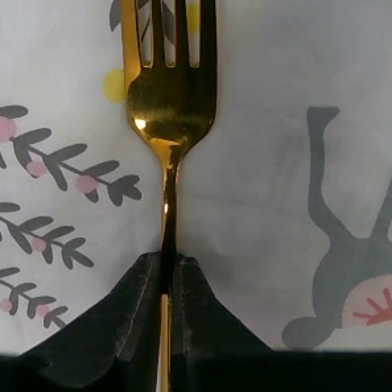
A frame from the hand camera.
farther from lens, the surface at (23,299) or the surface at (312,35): the surface at (23,299)
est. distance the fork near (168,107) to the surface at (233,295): 5.7 centimeters
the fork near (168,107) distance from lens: 12.9 centimeters
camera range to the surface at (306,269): 14.4 centimeters
